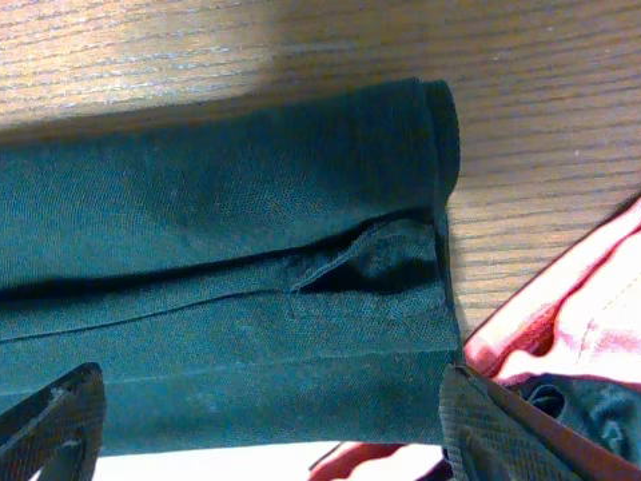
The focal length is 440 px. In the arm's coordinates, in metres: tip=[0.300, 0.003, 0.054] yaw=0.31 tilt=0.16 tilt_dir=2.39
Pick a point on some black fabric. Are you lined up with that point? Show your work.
Black fabric: pixel (212, 258)
Going straight down, the gripper lands at: (283, 289)
Error right in the picture ≈ -0.025 m
Error up in the picture ≈ 0.010 m
Picture right, in the arm's axes = (cos(yaw), sin(yaw)) = (cos(0.31), sin(0.31)) = (0.952, 0.305)
Picture up, in the arm's axes = (-sin(yaw), cos(yaw)) = (-0.305, 0.952)
Move = error right × picture right + error up × picture up = -0.025 × (0.952, 0.305) + 0.010 × (-0.305, 0.952) = (-0.027, 0.002) m
Goal = tip + move = (0.300, 0.003) + (-0.027, 0.002) = (0.273, 0.005) m
Length of the move = √((-0.027)² + 0.002²) = 0.027 m
Lined up (within 0.02 m)? 0.027 ≥ 0.02, so no
